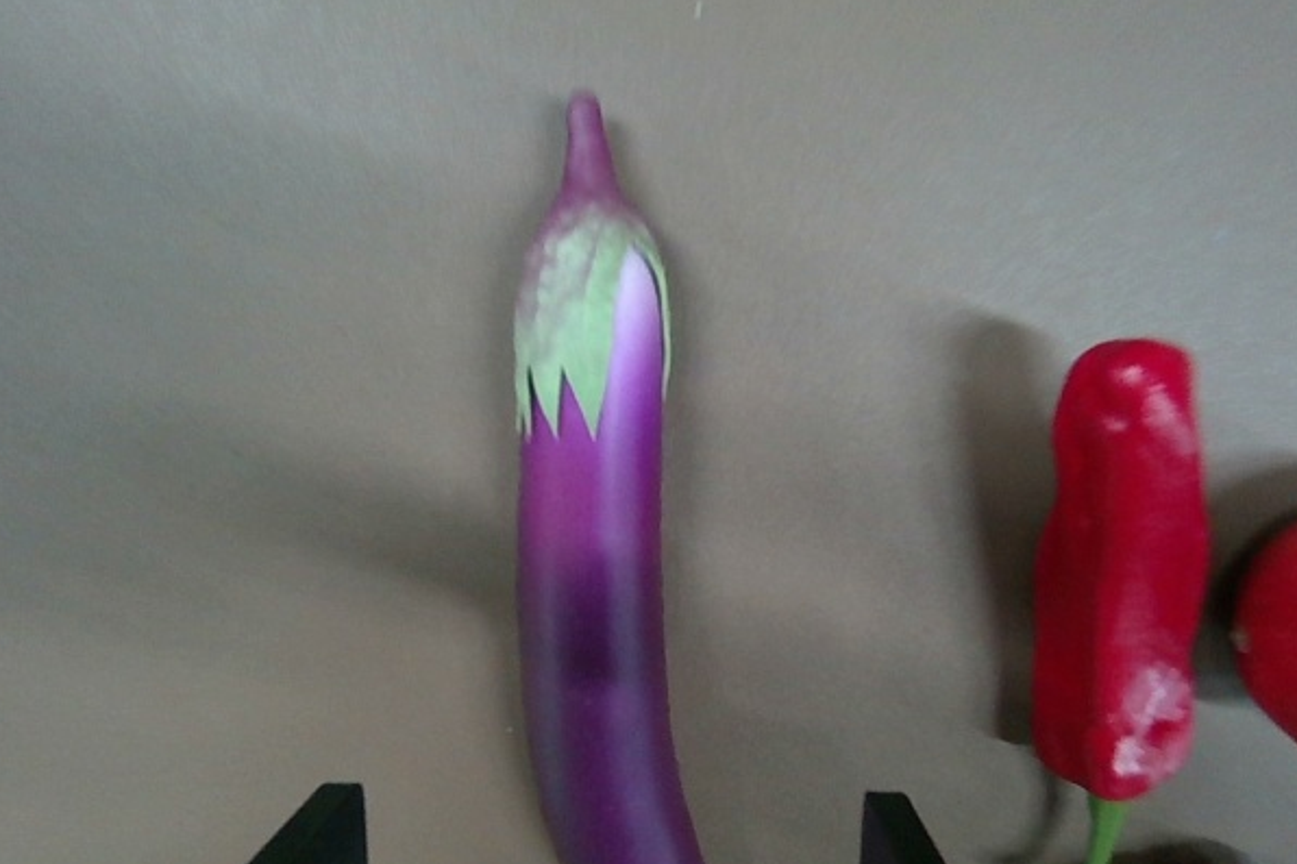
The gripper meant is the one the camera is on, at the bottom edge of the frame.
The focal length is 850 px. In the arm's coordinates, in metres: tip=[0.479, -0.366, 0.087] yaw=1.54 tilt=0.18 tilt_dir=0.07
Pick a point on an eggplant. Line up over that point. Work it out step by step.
Eggplant: at (590, 305)
Where the gripper would land: (624, 701)
Error right in the picture ≈ -0.005 m
Error up in the picture ≈ 0.100 m
Picture right, in the arm's axes = (cos(yaw), sin(yaw)) = (cos(1.54), sin(1.54)) = (0.031, 1.000)
Picture up, in the arm's axes = (-sin(yaw), cos(yaw)) = (-1.000, 0.031)
Move = error right × picture right + error up × picture up = -0.005 × (0.031, 1.000) + 0.100 × (-1.000, 0.031) = (-0.100, -0.002) m
Goal = tip + move = (0.479, -0.366) + (-0.100, -0.002) = (0.379, -0.368) m
Distance to move = √((-0.100)² + (-0.002)²) = 0.100 m
Lined up already (within 0.02 m)? 0.100 ≥ 0.02, so no
